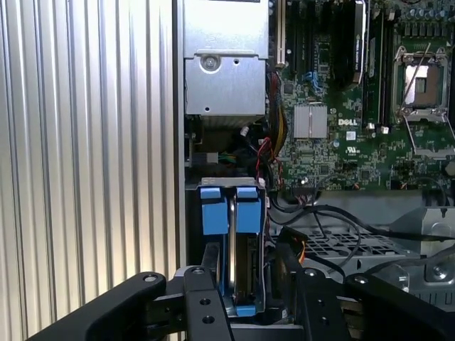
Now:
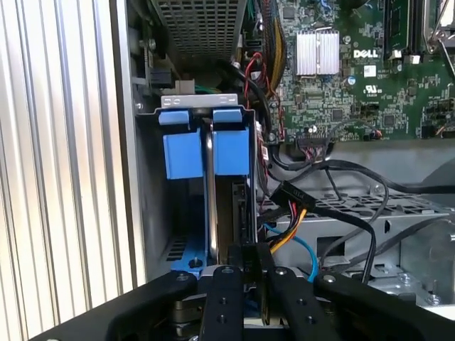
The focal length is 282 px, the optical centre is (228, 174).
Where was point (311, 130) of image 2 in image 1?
[303, 181]
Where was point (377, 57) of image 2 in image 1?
[357, 125]
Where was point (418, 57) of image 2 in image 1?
[387, 128]
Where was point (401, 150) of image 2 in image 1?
[374, 197]
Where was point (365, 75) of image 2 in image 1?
[347, 139]
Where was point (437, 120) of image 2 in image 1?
[403, 175]
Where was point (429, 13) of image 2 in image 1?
[396, 93]
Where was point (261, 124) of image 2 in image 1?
[265, 180]
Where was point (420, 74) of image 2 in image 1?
[390, 139]
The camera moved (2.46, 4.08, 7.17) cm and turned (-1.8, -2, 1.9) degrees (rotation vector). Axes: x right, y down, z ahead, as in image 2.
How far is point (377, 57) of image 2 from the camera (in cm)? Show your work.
In image 1: (357, 125)
Lens distortion: small
Without the rotation = (357, 125) rotated by (1.8, 2, -1.9) degrees = (368, 110)
Disparity in y = 110 − 57 = 53 px
Pixels from centre = 110 − 174 = -64 px
Depth = (focal length × move down − pixels from centre × move ahead) / disparity = (282 × 4.08 − (-64) × 7.17) / 53 = (1150.56 − (-458.88)) / 53 = 1609.44 / 53 = 30.4 cm
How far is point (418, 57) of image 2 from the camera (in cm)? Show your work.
In image 1: (387, 128)
Lens distortion: small
Without the rotation = (387, 128) rotated by (1.8, 2, -1.9) degrees = (399, 112)
Disparity in y = 112 − 57 = 55 px
Pixels from centre = 112 − 174 = -62 px
Depth = (focal length × move down − pixels from centre × move ahead) / disparity = (282 × 4.08 − (-62) × 7.17) / 55 = (1150.56 − (-444.54)) / 55 = 1595.1 / 55 = 29.0 cm
